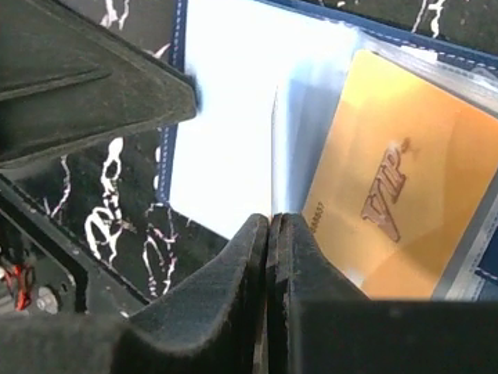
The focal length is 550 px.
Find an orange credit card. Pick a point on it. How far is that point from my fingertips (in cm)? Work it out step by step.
Where the fingertips would meet: pixel (271, 223), depth ~ 14.9 cm
Orange credit card: pixel (412, 155), depth ~ 16.1 cm
Forward = object depth - fingertip depth = 16.1 - 14.9 = 1.2 cm
Right of the fingertips ~ 4.1 cm
Down from the fingertips ~ -1.9 cm
Distance = sqrt(forward**2 + right**2 + down**2) = sqrt(1.2**2 + 4.1**2 + (-1.9)**2) = 4.7 cm
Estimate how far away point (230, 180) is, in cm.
21.5
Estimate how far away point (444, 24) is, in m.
0.16
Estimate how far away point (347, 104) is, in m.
0.17
